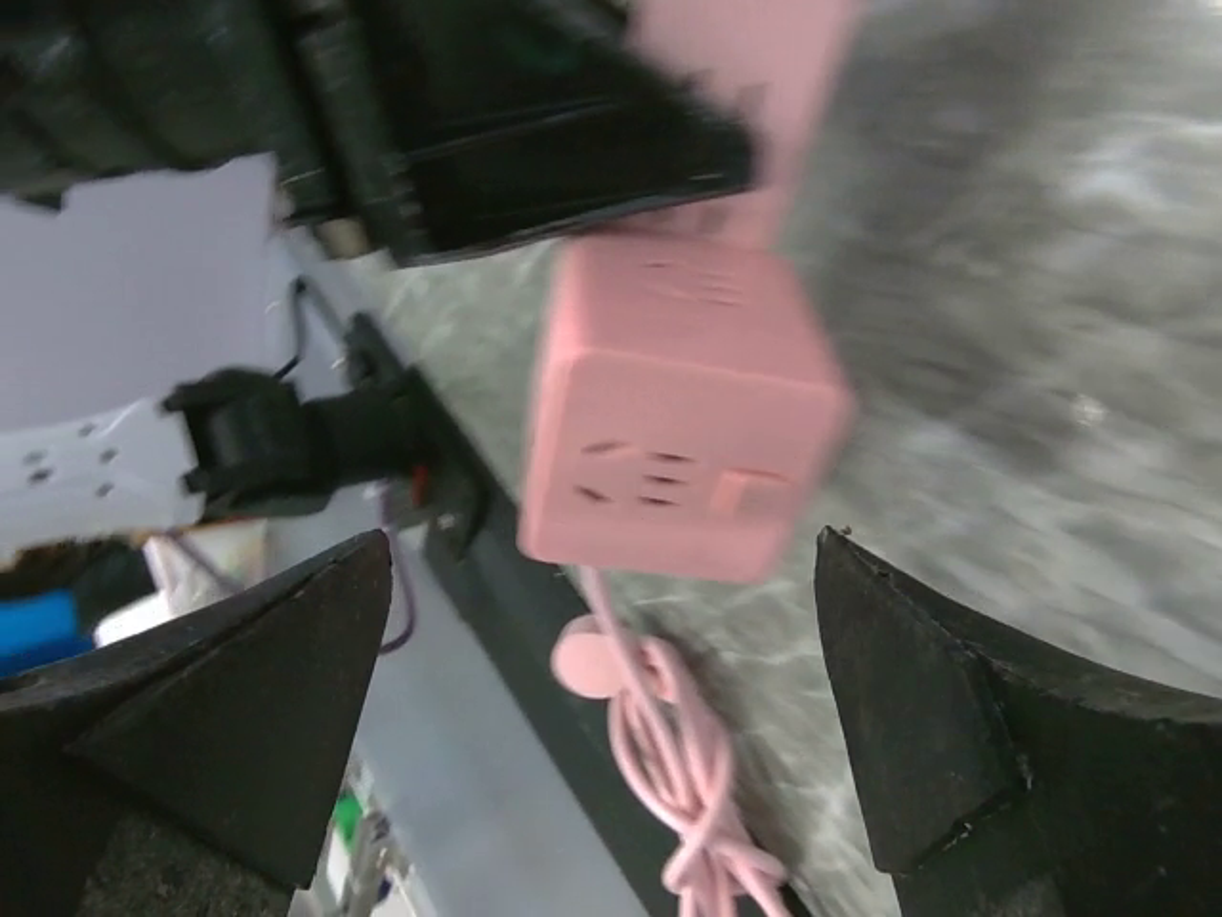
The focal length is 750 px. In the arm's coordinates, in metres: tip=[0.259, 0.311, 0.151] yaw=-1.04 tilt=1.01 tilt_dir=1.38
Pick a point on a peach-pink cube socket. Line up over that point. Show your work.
Peach-pink cube socket: pixel (694, 402)
Spot straight below the gripper: (682, 521)
Error right in the picture ≈ 0.008 m
Error up in the picture ≈ 0.029 m
Picture right, in the arm's axes = (cos(yaw), sin(yaw)) = (cos(-1.04), sin(-1.04)) = (0.506, -0.862)
Picture up, in the arm's axes = (-sin(yaw), cos(yaw)) = (0.862, 0.506)
Move = error right · picture right + error up · picture up = 0.008 · (0.506, -0.862) + 0.029 · (0.862, 0.506) = (0.029, 0.008) m
Goal = tip + move = (0.259, 0.311) + (0.029, 0.008) = (0.288, 0.319) m
Distance to move = √(0.029² + 0.008²) = 0.030 m
Already lined up (within 0.02 m)? 0.030 ≥ 0.02, so no
